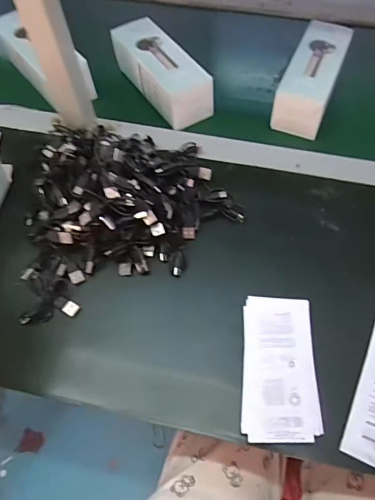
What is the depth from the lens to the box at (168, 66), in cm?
54.7
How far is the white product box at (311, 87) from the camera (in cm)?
53.7
